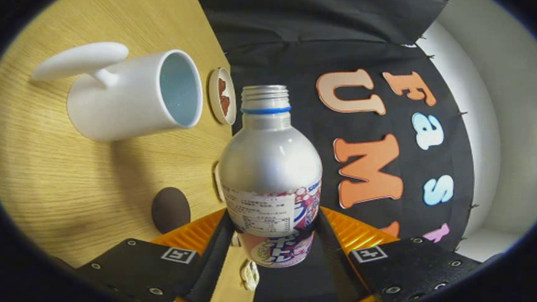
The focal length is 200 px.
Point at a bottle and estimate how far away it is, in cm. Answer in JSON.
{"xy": [270, 161], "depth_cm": 10.2}
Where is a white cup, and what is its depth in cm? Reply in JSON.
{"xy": [135, 98], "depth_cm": 10.9}
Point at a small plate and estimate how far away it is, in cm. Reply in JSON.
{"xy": [221, 73], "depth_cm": 54.5}
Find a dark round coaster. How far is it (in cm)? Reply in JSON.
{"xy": [171, 213], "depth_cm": 29.3}
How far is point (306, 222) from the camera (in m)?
0.119
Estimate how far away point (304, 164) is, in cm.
10.8
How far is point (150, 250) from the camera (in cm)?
6.9
